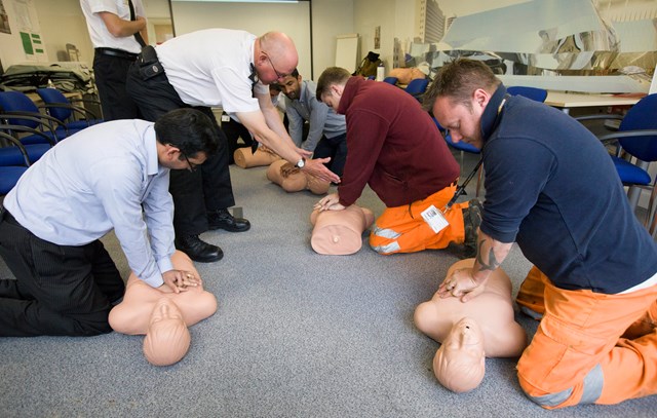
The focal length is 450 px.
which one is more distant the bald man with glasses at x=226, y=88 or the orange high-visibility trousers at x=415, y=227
The orange high-visibility trousers.
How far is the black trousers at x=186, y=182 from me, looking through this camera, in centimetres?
~225.7 centimetres.
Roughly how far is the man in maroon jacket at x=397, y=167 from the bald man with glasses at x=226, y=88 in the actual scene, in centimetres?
~94.4 centimetres.
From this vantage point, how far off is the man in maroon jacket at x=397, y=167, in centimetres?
~233.8 centimetres.
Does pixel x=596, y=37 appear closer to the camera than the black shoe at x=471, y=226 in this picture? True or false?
False.
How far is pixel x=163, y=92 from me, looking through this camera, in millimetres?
~2225 millimetres.
